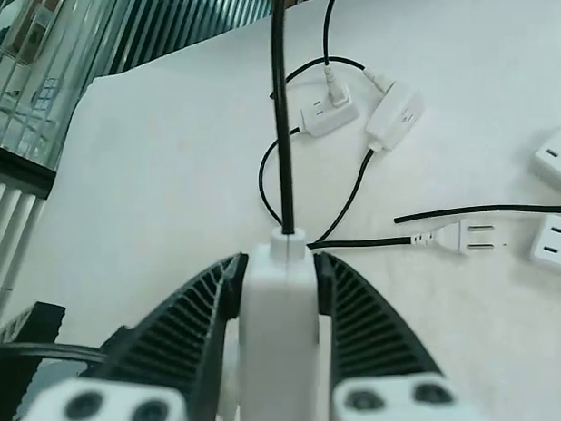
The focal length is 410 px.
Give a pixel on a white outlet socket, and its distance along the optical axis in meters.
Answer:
[554, 243], 0.248 meters

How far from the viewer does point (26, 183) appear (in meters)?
0.649

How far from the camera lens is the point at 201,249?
17.03 inches

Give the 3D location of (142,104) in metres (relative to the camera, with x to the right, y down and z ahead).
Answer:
(-0.207, -0.159, 0.624)

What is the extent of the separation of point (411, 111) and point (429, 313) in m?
0.160

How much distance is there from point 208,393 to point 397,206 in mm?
259

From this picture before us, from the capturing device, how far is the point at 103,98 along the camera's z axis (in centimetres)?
71.6

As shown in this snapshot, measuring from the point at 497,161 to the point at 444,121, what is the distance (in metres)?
0.056

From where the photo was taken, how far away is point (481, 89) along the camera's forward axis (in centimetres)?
31.6

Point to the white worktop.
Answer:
(155, 177)

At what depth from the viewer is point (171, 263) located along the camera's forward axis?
17.88 inches

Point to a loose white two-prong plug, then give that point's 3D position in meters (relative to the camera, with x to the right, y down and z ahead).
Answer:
[463,237], at (0.127, 0.019, 0.282)

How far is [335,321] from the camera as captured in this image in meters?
0.100

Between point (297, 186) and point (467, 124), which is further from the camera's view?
point (297, 186)

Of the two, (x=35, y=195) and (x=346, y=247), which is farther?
(x=35, y=195)

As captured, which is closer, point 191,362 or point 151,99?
point 191,362

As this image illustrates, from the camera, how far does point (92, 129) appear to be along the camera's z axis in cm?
69.7

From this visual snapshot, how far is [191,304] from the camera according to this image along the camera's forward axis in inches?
4.11

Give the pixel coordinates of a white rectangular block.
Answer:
[277,313]

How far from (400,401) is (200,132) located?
475mm

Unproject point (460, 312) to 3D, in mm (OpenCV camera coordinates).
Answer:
(118, 67, 266)
